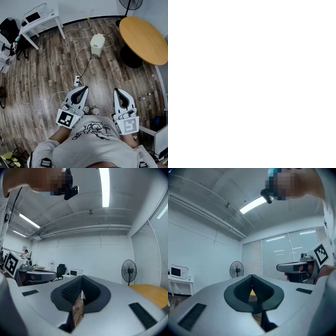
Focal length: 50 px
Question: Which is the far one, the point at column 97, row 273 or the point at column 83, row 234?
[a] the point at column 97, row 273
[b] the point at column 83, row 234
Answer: b

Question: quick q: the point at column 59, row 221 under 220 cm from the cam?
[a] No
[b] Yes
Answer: a

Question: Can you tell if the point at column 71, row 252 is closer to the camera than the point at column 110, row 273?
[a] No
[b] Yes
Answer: a

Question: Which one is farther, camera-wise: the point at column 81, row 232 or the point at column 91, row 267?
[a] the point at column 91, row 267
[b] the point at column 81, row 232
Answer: b

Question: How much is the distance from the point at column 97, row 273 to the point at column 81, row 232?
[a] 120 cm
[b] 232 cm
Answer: b

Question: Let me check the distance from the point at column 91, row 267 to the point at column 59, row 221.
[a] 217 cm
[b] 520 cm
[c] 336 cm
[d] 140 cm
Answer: c

